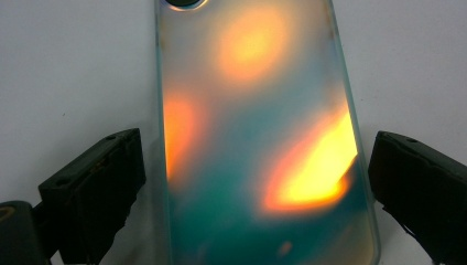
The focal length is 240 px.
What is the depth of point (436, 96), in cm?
10.3
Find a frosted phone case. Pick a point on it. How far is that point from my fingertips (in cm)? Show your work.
Where the fingertips would meet: at (253, 148), depth ≈ 11.4 cm
Frosted phone case: at (270, 207), depth ≈ 8.4 cm
Ahead = object depth - fingertip depth = 8.4 - 11.4 = -3.0 cm
Right of the fingertips ≈ 0.3 cm
Down from the fingertips ≈ 1.8 cm
Total distance = sqrt(ahead^2 + right^2 + down^2) = sqrt((-3.0)^2 + 0.3^2 + 1.8^2) = 3.5 cm
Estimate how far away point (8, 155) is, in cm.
9.7
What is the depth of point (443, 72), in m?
0.11
